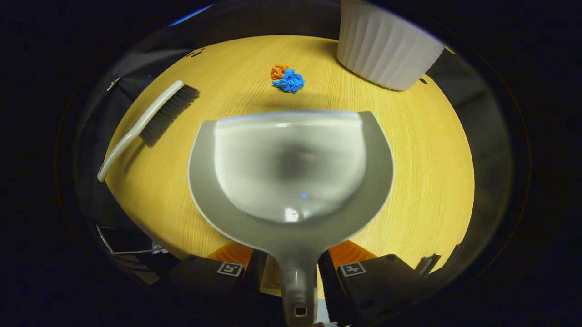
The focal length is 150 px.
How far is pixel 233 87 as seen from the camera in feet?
0.652

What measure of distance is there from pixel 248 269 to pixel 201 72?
0.418 m

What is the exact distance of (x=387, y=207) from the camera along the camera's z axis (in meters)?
0.141

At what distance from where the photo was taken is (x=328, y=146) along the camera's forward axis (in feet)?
0.527

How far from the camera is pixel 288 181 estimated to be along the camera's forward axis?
15.4 cm

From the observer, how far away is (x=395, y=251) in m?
0.123

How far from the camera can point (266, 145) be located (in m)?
0.164

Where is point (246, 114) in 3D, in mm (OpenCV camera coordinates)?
(-62, -82, 181)

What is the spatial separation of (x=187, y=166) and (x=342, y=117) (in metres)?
0.215

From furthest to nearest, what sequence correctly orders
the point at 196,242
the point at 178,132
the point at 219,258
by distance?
the point at 178,132, the point at 196,242, the point at 219,258

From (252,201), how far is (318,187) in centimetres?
7.4

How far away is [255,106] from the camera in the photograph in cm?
18.4

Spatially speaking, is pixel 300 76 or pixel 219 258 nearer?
pixel 219 258

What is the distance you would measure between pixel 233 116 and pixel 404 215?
275 millimetres

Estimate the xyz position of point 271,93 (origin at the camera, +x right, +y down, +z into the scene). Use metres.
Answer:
(-0.031, -0.126, 0.192)

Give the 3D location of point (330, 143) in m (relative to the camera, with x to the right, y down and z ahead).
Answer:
(0.045, -0.030, 0.161)

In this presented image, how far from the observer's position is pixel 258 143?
0.539 feet

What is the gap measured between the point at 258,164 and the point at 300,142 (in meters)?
0.055

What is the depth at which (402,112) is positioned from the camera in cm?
18.1

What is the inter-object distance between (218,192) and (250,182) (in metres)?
0.039

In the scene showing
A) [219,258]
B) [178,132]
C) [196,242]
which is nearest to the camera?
[219,258]

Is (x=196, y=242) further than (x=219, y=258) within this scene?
Yes

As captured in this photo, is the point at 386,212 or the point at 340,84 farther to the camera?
the point at 340,84
